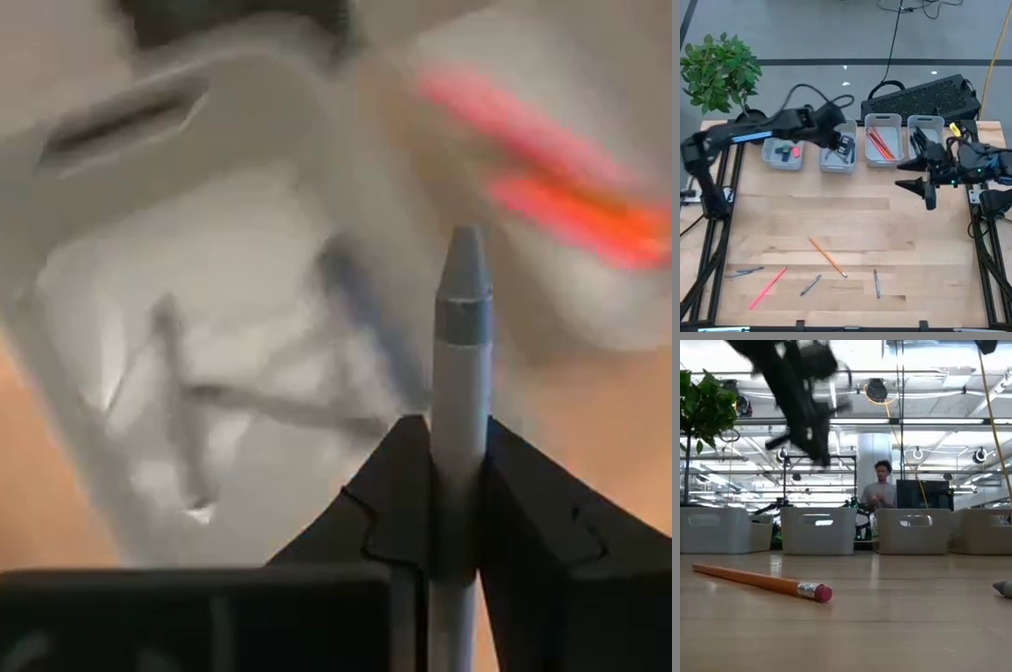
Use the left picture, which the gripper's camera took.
Prompt: The spot at pixel (x=264, y=77) farther than the grey pen at (x=458, y=374) by? Roughly is fine. Answer in a sentence.
Response: It's 6 inches deeper.

Prompt: What distance is there between the spot at pixel (x=264, y=77) and the grey pen at (x=458, y=374)? Roughly is fine. Tell me briefly.
Response: 7 inches

Prompt: the depth at the spot at pixel (x=652, y=454)? Roughly is fine. Answer in a sentence.
Response: The camera is 11 inches from the spot at pixel (x=652, y=454).

Prompt: Please verify whether the lens is less than 20 inches from the spot at pixel (x=347, y=233). Return a boolean.
Response: true

Prompt: How far does the camera sit from the spot at pixel (x=118, y=153)? Roughly is fine. Tell me briefly.
Response: Estimated at 9 inches.

Prompt: What's the spatial distance between the spot at pixel (x=499, y=622) and the spot at pixel (x=347, y=233)? Roughly is fine. Tell me briefly.
Response: Best guess: 8 inches.

Prompt: depth from camera for the spot at pixel (x=245, y=413)
Roughly is fine. Tell me briefly.
Response: About 10 inches.

